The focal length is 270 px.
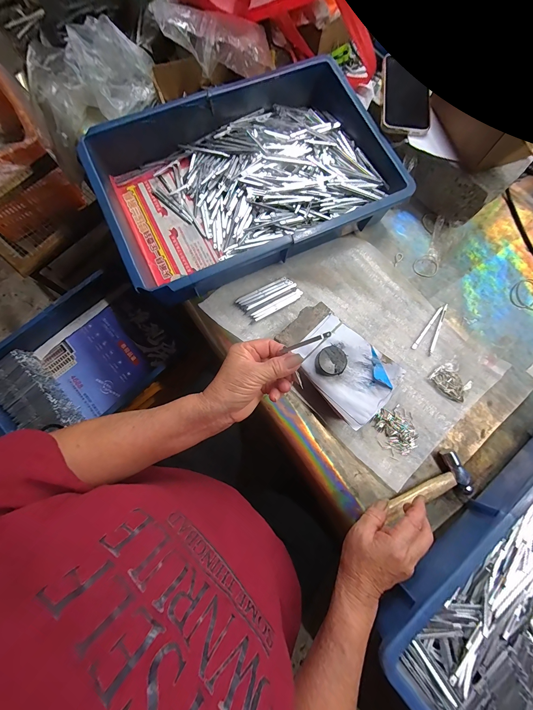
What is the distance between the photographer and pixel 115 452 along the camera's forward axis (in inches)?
10.90

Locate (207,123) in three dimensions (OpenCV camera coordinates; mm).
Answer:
(-95, -378, 443)

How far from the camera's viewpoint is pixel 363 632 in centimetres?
28.3

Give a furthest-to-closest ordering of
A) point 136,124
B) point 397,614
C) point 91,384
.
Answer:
point 91,384 > point 136,124 > point 397,614

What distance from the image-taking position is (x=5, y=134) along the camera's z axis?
0.994 meters

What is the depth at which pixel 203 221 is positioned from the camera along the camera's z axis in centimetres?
44.9

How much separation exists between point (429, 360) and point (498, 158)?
0.295 metres

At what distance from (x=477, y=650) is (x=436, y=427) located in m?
0.247

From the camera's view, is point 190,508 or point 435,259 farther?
point 435,259

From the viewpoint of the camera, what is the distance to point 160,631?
17.3 cm

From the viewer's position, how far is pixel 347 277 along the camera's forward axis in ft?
1.440

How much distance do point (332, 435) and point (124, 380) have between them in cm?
51.5

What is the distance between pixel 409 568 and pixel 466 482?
6.54 inches

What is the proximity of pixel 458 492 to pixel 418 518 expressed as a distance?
0.120 meters

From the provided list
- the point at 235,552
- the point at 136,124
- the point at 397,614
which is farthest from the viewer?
the point at 136,124

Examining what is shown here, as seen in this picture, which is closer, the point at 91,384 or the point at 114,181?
the point at 114,181

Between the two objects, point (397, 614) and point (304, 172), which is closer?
point (397, 614)

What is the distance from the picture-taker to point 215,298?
0.429m

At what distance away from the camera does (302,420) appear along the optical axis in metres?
0.403

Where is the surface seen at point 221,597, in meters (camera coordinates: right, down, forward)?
(-0.036, 0.191, 0.214)

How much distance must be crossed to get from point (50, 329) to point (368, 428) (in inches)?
28.52

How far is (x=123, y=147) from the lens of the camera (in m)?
0.422

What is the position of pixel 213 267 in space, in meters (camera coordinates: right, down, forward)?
(-0.071, -0.116, 0.361)
